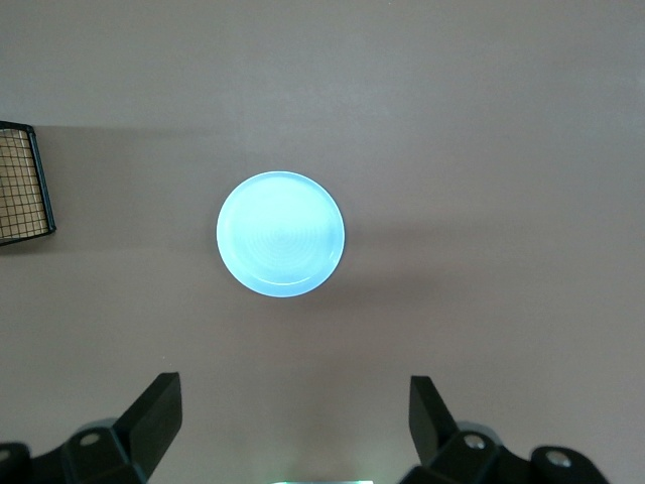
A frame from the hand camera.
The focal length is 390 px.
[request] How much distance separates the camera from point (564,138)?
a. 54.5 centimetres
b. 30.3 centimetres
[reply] a
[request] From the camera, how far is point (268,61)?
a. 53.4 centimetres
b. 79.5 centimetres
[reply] a
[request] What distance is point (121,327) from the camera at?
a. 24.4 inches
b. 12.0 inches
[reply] a
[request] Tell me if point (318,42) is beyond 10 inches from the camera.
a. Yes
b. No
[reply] a
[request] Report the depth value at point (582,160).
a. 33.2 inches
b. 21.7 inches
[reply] b
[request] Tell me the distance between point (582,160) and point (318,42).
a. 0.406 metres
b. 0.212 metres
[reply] a
